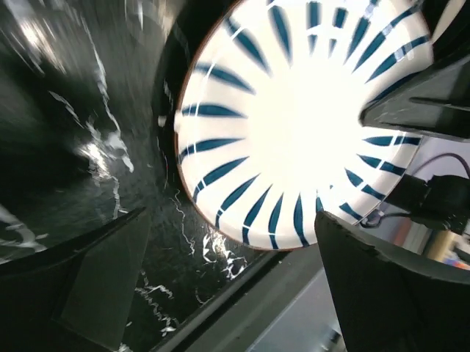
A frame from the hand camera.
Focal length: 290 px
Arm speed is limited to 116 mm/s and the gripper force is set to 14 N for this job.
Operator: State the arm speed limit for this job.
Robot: 116 mm/s
Operator: Determine whether the striped plate at x=294, y=110 is within 0.048 meters of the end-effector fingertips.
Robot: no
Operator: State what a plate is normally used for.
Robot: Serving or holding food
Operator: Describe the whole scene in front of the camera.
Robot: A white plate with dark blue stripes around its rim is tilted up at the edge of a shiny black surface with white veins, like marble. Dark gripper parts reach in from the edges of the view. A blurry area with some cables can be seen on the right.
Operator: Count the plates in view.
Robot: There is one plate.
